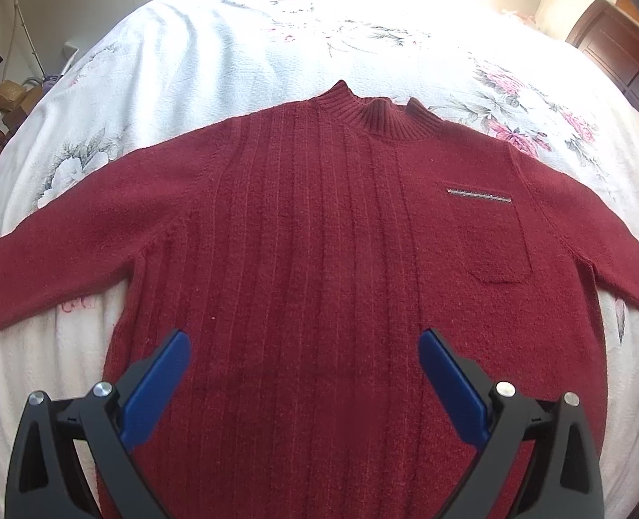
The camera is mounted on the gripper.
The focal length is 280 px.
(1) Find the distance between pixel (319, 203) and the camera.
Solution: 23 cm
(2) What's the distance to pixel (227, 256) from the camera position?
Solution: 20 cm
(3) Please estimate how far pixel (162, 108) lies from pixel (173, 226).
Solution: 25 cm
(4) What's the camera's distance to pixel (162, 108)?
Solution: 31 cm
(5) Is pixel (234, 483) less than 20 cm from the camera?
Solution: yep
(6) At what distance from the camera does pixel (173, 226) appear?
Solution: 21 cm
